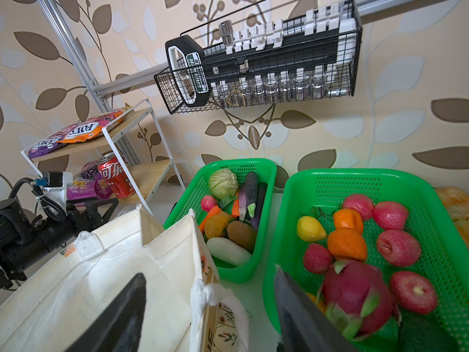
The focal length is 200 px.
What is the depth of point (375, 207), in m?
0.429
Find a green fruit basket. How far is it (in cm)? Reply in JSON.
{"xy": [316, 188], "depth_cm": 51.7}
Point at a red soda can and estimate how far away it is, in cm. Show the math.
Pixel: (110, 170)
Endpoints: (103, 156), (126, 197)
Size in the image = sqrt((126 - 103)^2 + (197 - 156)^2) = 47 px
Real size: about 12.0 cm
Distance from the camera = focal length * real size / size in the image = 200 * 12.0 / 47 = 51.1 cm
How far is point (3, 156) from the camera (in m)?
0.578
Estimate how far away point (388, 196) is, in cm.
44.3
